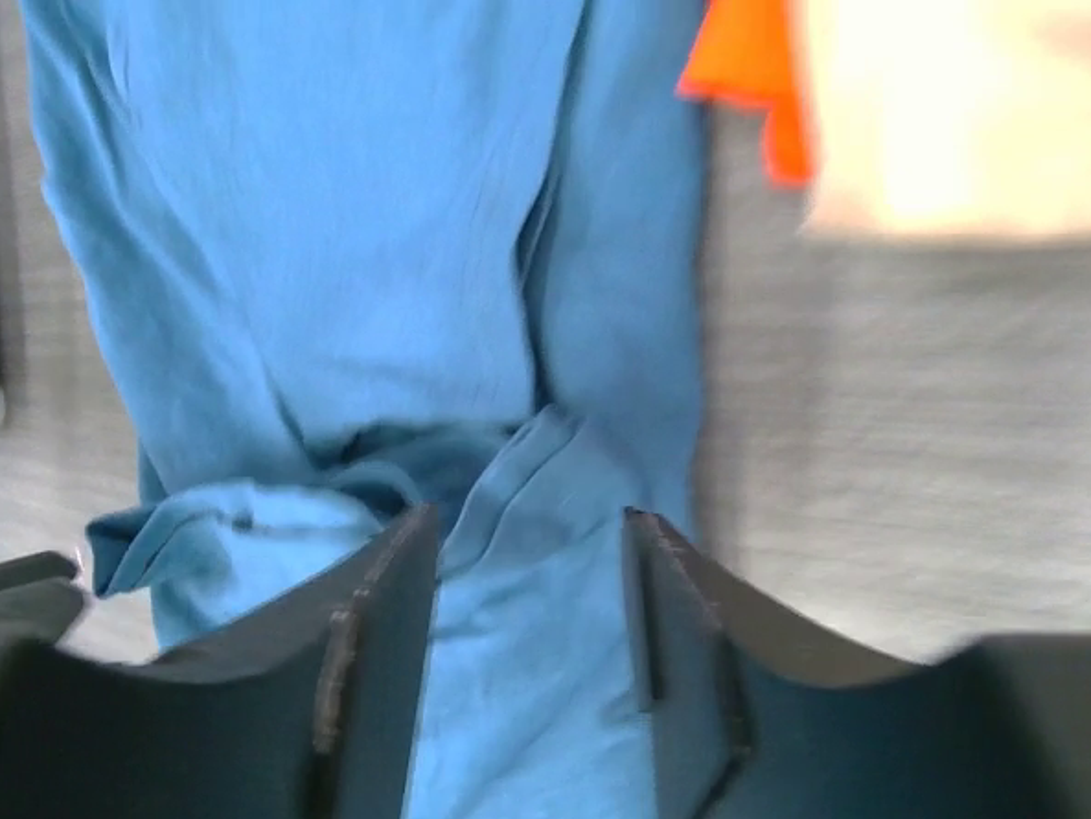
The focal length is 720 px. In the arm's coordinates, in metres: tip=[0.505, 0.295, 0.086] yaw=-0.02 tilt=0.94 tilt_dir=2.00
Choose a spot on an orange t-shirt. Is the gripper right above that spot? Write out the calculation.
Orange t-shirt: pixel (738, 63)
Going straight down, the gripper lands at: (614, 501)
Error right in the image ~ 0.030 m
Error up in the image ~ 0.103 m
Image right, in the arm's axes = (cos(yaw), sin(yaw)) = (cos(-0.02), sin(-0.02)) = (1.000, -0.020)
Image up, in the arm's axes = (-sin(yaw), cos(yaw)) = (0.020, 1.000)
Move = error right * image right + error up * image up = 0.030 * (1.000, -0.020) + 0.103 * (0.020, 1.000) = (0.032, 0.102) m
New position = tip + move = (0.505, 0.295) + (0.032, 0.102) = (0.537, 0.397) m
Length of the move = sqrt(0.032**2 + 0.102**2) = 0.107 m
Lined up (within 0.02 m)? 0.107 >= 0.02, so no
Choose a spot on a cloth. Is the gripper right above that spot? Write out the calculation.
Cloth: pixel (379, 238)
Going straight down, the gripper lands at: (614, 501)
Error right in the image ~ -0.078 m
Error up in the image ~ 0.074 m
Image right, in the arm's axes = (cos(yaw), sin(yaw)) = (cos(-0.02), sin(-0.02)) = (1.000, -0.020)
Image up, in the arm's axes = (-sin(yaw), cos(yaw)) = (0.020, 1.000)
Move = error right * image right + error up * image up = -0.078 * (1.000, -0.020) + 0.074 * (0.020, 1.000) = (-0.077, 0.076) m
New position = tip + move = (0.505, 0.295) + (-0.077, 0.076) = (0.428, 0.371) m
Length of the move = sqrt((-0.077)**2 + 0.076**2) = 0.108 m
Lined up (within 0.02 m)? 0.108 >= 0.02, so no
